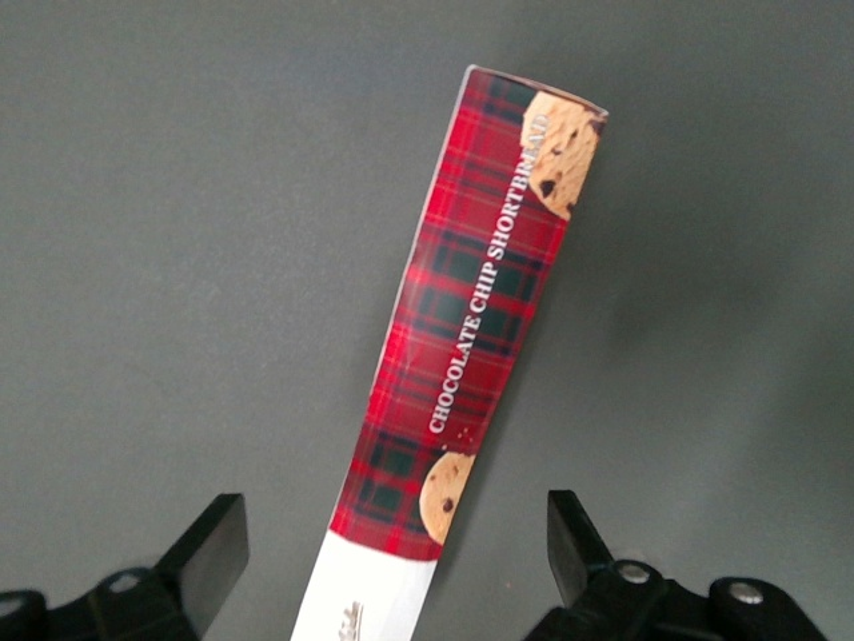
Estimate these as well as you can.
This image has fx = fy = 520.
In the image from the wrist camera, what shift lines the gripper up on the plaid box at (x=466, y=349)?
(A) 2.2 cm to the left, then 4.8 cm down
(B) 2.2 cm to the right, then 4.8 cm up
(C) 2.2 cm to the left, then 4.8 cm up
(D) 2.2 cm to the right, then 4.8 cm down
B
